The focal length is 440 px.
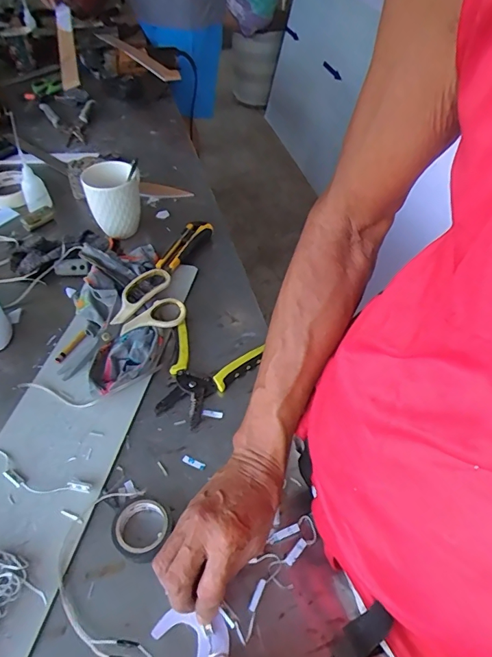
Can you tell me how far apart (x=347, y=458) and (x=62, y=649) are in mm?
298

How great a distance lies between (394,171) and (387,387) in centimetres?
15.3

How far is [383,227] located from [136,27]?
1.544m

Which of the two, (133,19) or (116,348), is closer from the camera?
(116,348)

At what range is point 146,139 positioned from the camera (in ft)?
3.190

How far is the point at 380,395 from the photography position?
27.2 cm

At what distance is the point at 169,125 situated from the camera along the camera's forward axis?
3.407ft

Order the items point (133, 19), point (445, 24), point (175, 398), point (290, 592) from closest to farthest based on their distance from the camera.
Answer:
point (445, 24)
point (290, 592)
point (175, 398)
point (133, 19)

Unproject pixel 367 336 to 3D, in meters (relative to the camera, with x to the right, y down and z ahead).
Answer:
(0.086, 0.006, 0.306)

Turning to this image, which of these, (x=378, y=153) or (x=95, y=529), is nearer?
(x=378, y=153)

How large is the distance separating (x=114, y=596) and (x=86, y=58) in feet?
4.181

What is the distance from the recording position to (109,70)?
117.7 cm

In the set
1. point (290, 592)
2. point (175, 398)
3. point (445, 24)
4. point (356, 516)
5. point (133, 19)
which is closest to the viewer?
point (445, 24)

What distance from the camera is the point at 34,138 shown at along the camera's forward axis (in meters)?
0.920

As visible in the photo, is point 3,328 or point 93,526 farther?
point 3,328

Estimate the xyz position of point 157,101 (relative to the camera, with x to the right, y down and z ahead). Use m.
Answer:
(-0.227, -0.585, 1.123)

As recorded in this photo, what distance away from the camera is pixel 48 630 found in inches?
14.70

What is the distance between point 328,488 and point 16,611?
11.66 inches

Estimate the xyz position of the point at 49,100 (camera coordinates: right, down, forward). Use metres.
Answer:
(-0.486, -0.563, 1.078)

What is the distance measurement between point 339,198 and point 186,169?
2.051 ft

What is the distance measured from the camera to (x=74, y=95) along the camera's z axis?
3.434ft

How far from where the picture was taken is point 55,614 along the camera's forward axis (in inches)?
14.98

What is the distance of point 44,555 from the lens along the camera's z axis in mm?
407
